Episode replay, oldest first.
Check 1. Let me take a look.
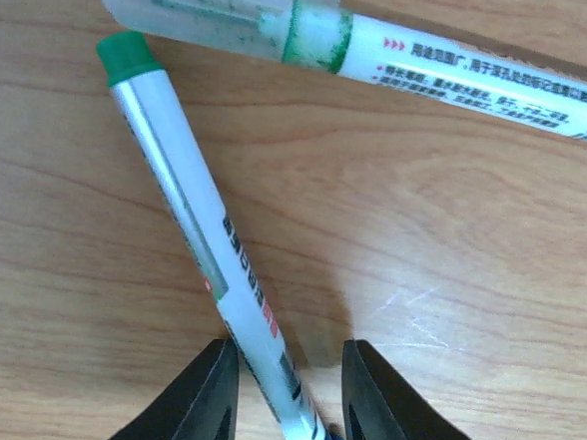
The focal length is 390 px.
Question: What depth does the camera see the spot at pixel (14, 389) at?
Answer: The range from the camera to the spot at pixel (14, 389) is 3.6 in.

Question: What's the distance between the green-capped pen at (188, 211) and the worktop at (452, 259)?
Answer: The direct distance between the green-capped pen at (188, 211) and the worktop at (452, 259) works out to 2.5 in.

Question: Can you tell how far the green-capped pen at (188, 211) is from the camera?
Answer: From where the picture was taken, the green-capped pen at (188, 211) is about 2.8 in away.

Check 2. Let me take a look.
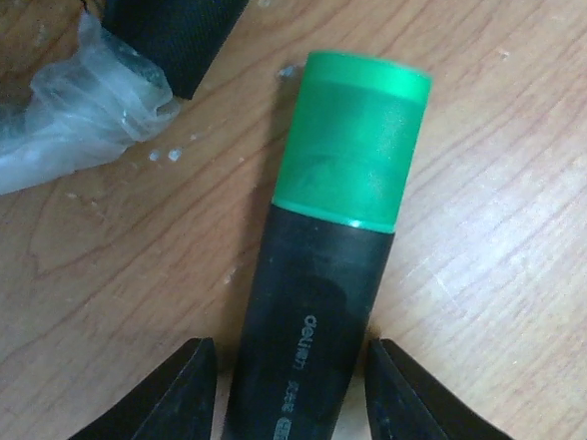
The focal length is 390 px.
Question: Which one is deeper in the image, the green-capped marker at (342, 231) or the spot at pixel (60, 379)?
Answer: Seen from the camera, of the spot at pixel (60, 379) and the green-capped marker at (342, 231) the further one is the spot at pixel (60, 379).

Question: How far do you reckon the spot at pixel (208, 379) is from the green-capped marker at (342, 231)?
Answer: The direct distance between the spot at pixel (208, 379) and the green-capped marker at (342, 231) works out to 1.7 in.

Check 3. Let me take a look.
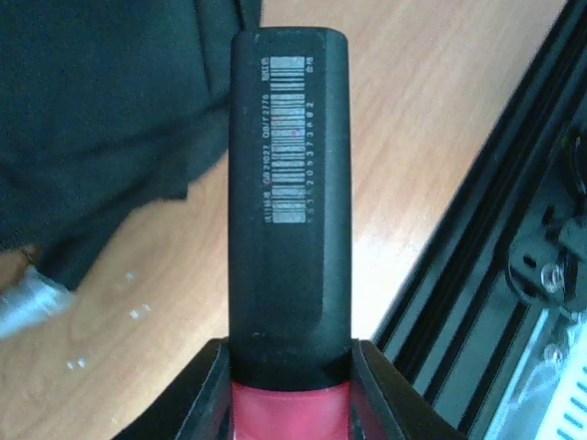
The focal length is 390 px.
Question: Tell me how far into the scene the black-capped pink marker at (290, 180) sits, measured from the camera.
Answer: Seen from the camera, the black-capped pink marker at (290, 180) lies at a depth of 3.2 in.

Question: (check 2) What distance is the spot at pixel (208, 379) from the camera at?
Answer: The spot at pixel (208, 379) lies at roughly 3.3 in from the camera.

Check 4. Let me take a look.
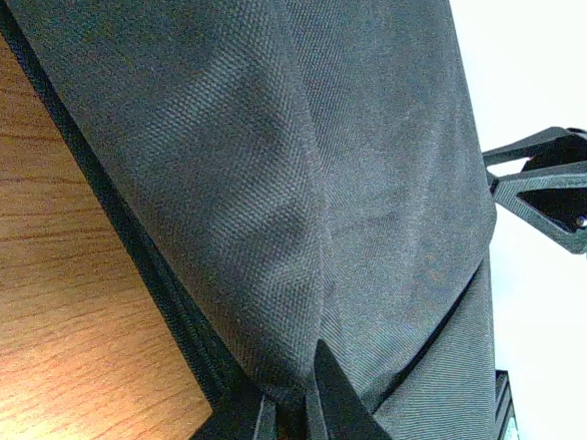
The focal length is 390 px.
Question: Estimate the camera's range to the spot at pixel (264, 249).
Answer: From where the picture was taken, the spot at pixel (264, 249) is about 3.4 in away.

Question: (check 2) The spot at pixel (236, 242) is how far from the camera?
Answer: The spot at pixel (236, 242) lies at roughly 3.7 in from the camera.

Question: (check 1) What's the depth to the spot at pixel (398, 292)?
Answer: From where the picture was taken, the spot at pixel (398, 292) is about 3.8 in away.

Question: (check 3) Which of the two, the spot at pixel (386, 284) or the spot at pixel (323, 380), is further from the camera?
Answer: From the camera's viewpoint, the farther of the spot at pixel (386, 284) and the spot at pixel (323, 380) is the spot at pixel (386, 284).

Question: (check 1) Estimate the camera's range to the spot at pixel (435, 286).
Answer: Along the camera's viewing axis, the spot at pixel (435, 286) is 3.8 in out.

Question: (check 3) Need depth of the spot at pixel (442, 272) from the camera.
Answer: The distance between the lens and the spot at pixel (442, 272) is 9.6 in.

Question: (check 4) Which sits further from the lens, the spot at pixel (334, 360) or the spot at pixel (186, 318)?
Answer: Of the spot at pixel (186, 318) and the spot at pixel (334, 360), the one with the larger depth is the spot at pixel (186, 318).

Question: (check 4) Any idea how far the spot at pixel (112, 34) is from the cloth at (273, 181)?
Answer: distance from the spot at pixel (112, 34) to the cloth at (273, 181) is roughly 2.3 in

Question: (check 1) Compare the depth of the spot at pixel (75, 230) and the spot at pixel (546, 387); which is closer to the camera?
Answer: Comparing how far the spot at pixel (75, 230) and the spot at pixel (546, 387) are from the camera, the nearer is the spot at pixel (75, 230).

